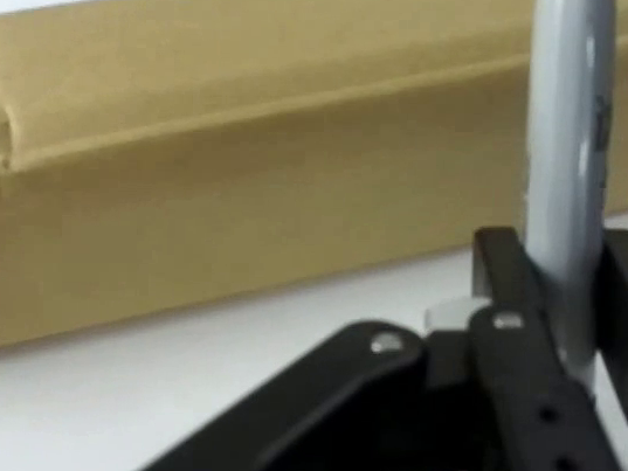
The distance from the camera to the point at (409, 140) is 21.5 centimetres.
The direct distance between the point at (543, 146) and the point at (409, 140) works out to 6.8 centimetres.
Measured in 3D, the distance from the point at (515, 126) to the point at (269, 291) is 9.3 centimetres.
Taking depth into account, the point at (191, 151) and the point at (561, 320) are 9.3 centimetres apart.
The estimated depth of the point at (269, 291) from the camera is 26.8 centimetres.
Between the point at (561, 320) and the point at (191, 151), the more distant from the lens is the point at (191, 151).
